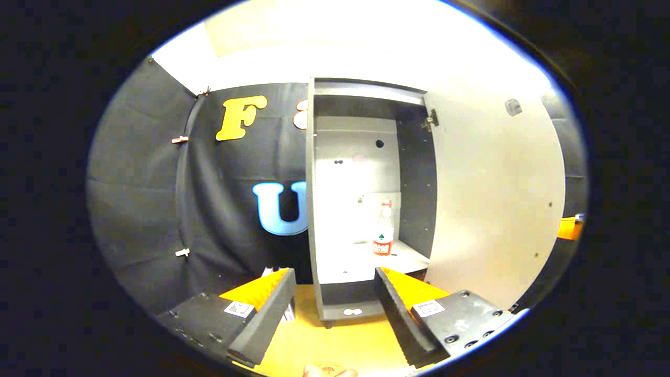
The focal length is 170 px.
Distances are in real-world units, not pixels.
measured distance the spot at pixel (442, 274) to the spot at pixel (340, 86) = 68.1 centimeters
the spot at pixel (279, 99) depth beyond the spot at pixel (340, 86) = 40.7 centimeters
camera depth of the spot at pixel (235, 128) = 74.9 centimeters
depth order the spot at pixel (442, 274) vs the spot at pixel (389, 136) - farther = The spot at pixel (389, 136)
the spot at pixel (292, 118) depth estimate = 81.9 centimeters
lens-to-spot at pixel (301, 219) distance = 80.6 centimeters
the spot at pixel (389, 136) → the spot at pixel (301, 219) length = 61.4 centimeters
